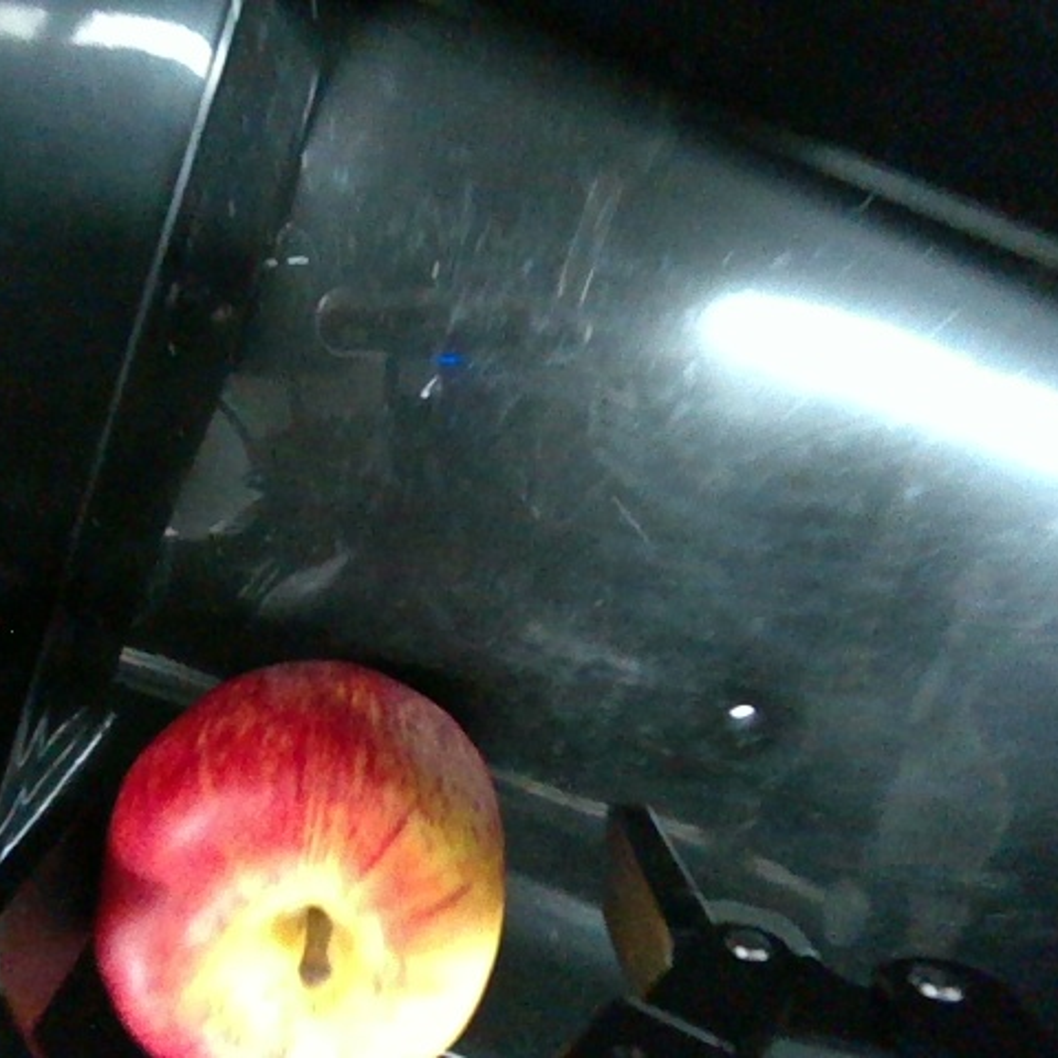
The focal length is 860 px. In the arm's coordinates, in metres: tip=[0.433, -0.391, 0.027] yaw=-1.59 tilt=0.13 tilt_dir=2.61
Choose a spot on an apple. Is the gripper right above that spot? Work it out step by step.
Apple: at (303, 871)
Spot straight below the gripper: (354, 861)
Gap right in the image: about -0.003 m
Gap up in the image: about 0.017 m
Image right, in the arm's axes = (cos(yaw), sin(yaw)) = (cos(-1.59), sin(-1.59)) = (-0.019, -1.000)
Image up, in the arm's axes = (-sin(yaw), cos(yaw)) = (1.000, -0.019)
Move = gap right * image right + gap up * image up = -0.003 * (-0.019, -1.000) + 0.017 * (1.000, -0.019) = (0.017, 0.003) m
Target = tip + move = (0.433, -0.391) + (0.017, 0.003) = (0.450, -0.388) m
Length of the move = sqrt(0.017^2 + 0.003^2) = 0.017 m
Lined up (within 0.02 m)? 0.017 < 0.02, so yes
